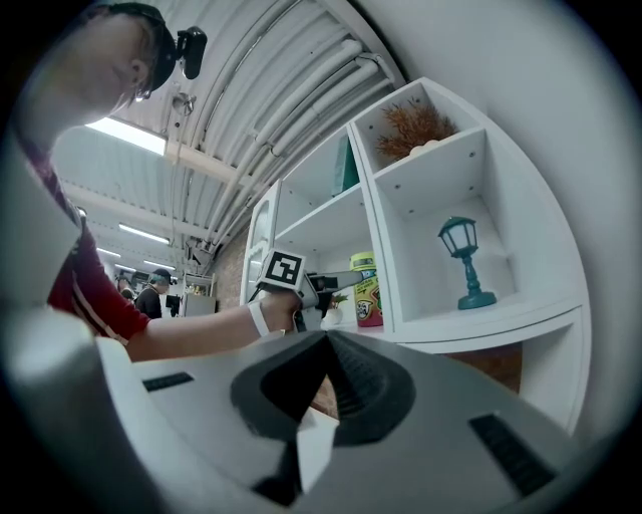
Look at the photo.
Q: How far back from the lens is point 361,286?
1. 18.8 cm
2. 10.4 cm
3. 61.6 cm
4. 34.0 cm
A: 4.
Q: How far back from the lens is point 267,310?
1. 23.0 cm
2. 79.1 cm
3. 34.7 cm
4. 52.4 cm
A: 1.
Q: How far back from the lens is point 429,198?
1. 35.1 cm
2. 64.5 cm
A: 1.
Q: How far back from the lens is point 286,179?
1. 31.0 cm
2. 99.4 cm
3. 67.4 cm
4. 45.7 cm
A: 3.
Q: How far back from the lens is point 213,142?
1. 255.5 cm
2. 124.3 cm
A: 2.
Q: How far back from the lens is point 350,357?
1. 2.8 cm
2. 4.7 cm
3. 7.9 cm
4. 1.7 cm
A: 3.
